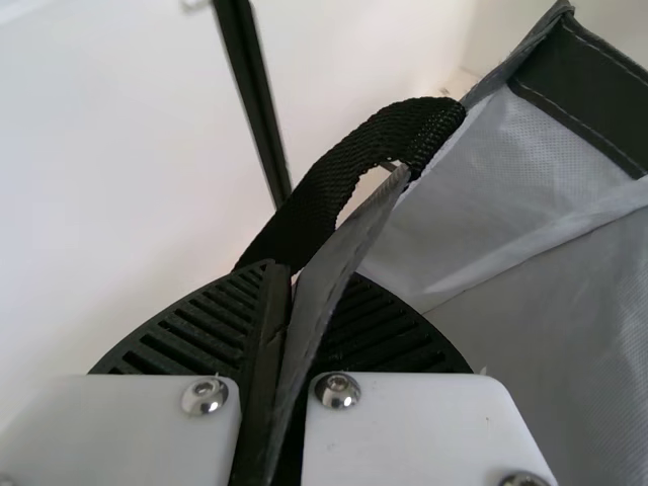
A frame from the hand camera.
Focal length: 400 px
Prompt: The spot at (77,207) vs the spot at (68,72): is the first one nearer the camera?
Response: No

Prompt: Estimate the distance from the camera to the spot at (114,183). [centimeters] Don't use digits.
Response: Forty centimetres

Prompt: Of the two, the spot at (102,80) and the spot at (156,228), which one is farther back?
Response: The spot at (156,228)

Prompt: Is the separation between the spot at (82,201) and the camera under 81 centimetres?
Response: Yes

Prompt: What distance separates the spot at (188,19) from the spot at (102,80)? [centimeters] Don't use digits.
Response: Nine centimetres

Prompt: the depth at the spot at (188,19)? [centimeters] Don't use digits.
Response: Thirty-six centimetres

